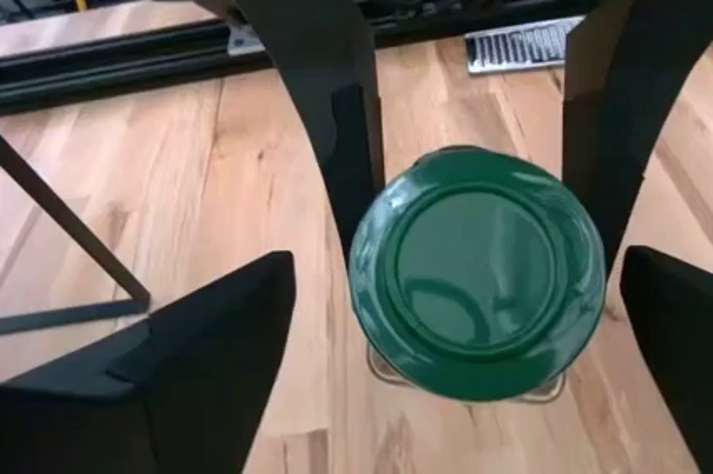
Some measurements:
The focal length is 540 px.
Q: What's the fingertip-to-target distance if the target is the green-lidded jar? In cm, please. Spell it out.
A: two centimetres
